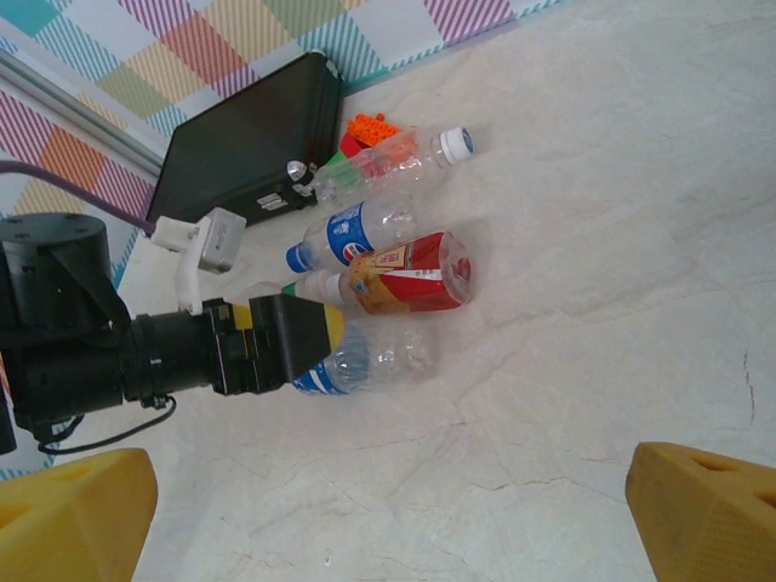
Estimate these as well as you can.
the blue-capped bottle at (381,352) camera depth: 15.2 in.
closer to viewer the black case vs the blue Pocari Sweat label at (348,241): The blue Pocari Sweat label.
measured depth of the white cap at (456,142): 17.1 in.
